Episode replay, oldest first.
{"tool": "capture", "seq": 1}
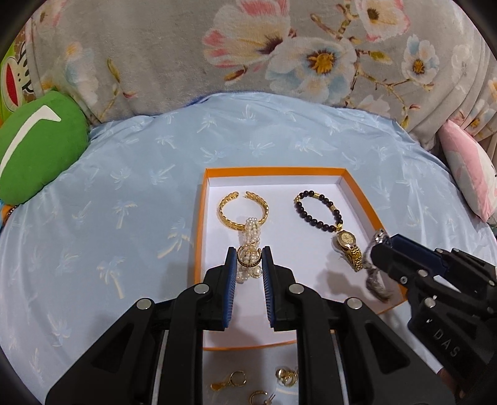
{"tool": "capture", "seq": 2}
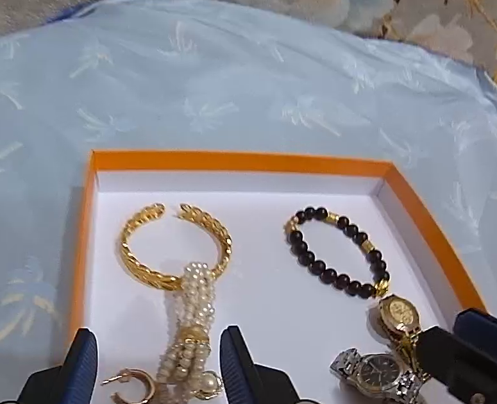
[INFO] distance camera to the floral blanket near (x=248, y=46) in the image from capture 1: 0.299 m.
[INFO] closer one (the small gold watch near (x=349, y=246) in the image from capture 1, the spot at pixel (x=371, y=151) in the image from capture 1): The small gold watch near (x=349, y=246) in the image from capture 1.
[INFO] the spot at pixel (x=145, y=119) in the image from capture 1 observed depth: 0.374 m.
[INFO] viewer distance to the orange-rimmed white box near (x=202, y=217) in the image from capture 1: 0.194 m.
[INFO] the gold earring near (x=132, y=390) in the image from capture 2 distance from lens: 0.145 m.
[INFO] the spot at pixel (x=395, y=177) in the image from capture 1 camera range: 0.293 m.
